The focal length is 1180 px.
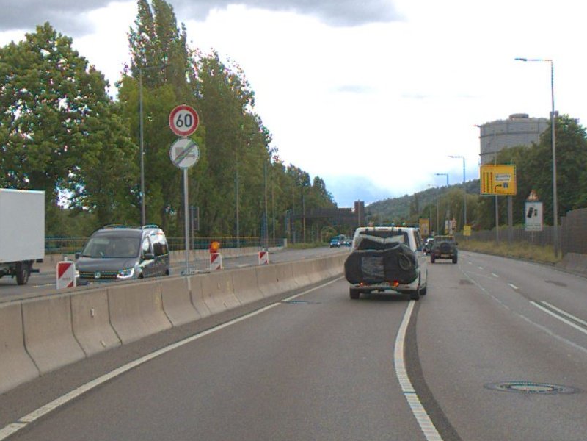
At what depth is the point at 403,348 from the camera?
17447mm

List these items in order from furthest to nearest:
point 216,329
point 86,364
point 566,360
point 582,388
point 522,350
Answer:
point 216,329 → point 522,350 → point 566,360 → point 86,364 → point 582,388

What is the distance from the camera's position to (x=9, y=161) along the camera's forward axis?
196 feet

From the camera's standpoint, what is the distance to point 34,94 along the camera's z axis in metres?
61.6

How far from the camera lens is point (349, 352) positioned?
1686cm

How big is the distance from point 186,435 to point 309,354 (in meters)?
7.07

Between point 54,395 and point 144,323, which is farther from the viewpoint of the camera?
point 144,323

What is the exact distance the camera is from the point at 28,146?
6053 cm

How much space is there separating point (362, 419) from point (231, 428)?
4.42 ft

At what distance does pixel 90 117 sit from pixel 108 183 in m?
13.4

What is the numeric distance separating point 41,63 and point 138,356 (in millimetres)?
51105

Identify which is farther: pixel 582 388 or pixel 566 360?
pixel 566 360

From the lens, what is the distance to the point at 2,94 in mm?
63563

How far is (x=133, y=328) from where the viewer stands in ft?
58.8

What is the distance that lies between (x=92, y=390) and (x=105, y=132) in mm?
50627

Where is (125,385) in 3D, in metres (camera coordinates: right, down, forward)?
(-1.77, 1.65, 12.38)

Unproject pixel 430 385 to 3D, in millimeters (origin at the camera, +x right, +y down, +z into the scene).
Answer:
(1508, 1731, 13120)

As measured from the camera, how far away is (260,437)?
367 inches

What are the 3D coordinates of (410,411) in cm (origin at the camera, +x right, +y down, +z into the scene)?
(109, 169, 1108)

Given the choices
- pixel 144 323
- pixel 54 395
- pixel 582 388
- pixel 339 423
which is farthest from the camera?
pixel 144 323

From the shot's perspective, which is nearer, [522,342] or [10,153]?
[522,342]

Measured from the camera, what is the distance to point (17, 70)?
62.0 m

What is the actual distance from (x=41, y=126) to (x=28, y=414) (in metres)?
56.2
